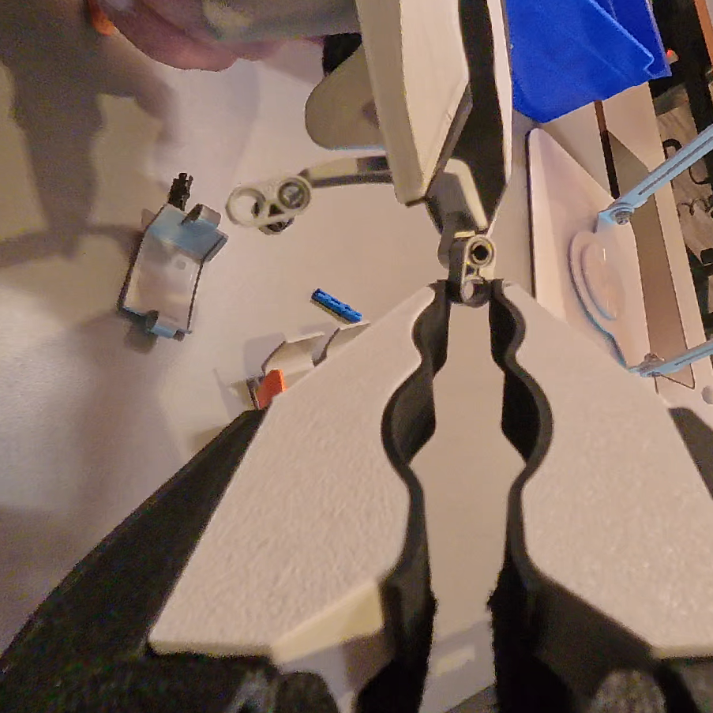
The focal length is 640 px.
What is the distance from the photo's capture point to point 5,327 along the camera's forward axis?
8.03 inches

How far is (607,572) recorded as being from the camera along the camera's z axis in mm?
67

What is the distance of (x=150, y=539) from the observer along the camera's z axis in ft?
0.262

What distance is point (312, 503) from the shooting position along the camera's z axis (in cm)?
8.1

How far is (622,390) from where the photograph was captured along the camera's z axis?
92 mm

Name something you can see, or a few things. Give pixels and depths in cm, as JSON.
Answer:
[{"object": "grey clip", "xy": [171, 271], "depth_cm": 24.1}, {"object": "blue pin", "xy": [335, 305], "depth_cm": 28.4}]

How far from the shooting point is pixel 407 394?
0.323ft
